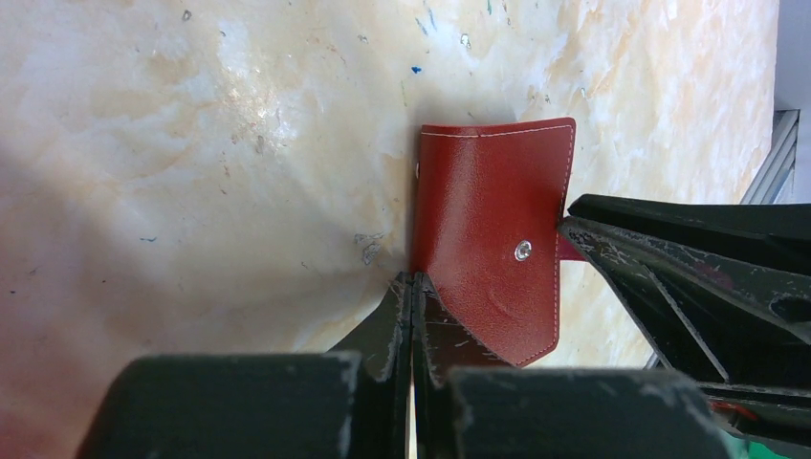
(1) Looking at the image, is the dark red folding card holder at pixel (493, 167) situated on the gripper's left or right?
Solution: right
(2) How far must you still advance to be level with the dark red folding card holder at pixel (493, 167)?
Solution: 31 mm
